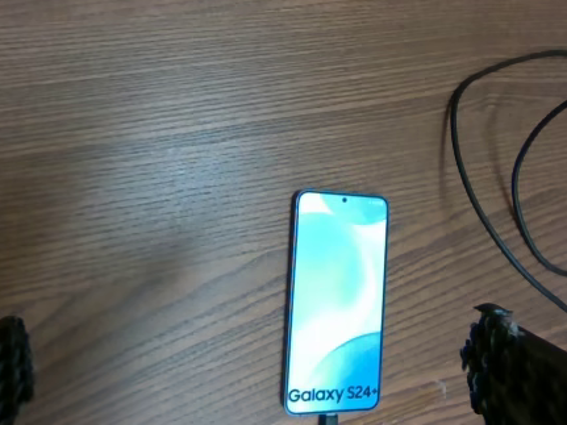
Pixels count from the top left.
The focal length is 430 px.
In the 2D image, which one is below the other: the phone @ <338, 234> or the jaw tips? the jaw tips
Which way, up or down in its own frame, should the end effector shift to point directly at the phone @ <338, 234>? down
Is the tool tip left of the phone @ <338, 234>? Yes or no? yes
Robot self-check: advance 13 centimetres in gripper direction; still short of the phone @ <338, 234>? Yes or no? yes
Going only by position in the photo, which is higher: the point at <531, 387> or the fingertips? the fingertips
